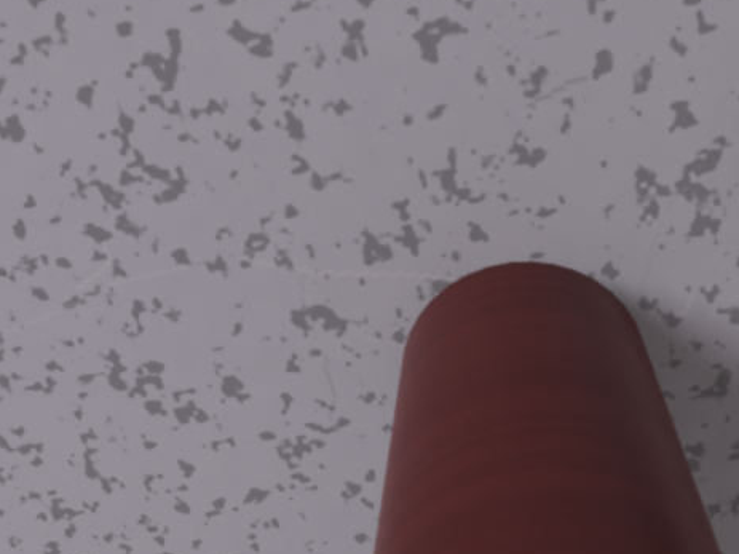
What depth would a depth sensor at the camera report for the cylinder located at (540, 484)?
10.1 cm.
How far is the spot at (149, 348) from me, looking through this camera?
17.5 cm.
is the spot at (703, 75) closer than 8 cm to the camera
Reply YES or NO.
NO.
